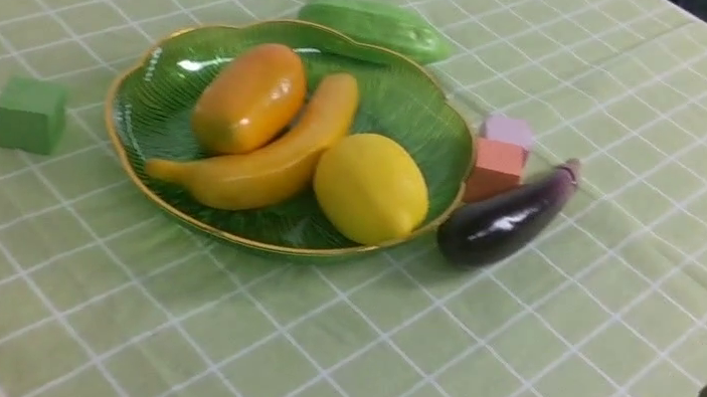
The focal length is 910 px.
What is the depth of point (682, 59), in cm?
88.4
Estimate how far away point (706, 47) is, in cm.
91.5
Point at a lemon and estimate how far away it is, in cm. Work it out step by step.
Position in the image: (368, 179)
Endpoints: (337, 142), (403, 236)
Span in the image = sqrt((403 - 337)**2 + (236 - 142)**2) = 115 px
True span ~ 7.2 cm
Distance from the camera = focal length * true span / span in the image = 910 * 7.2 / 115 = 57.0 cm
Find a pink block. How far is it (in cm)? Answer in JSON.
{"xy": [506, 134], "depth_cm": 63.3}
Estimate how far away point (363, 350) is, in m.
0.547
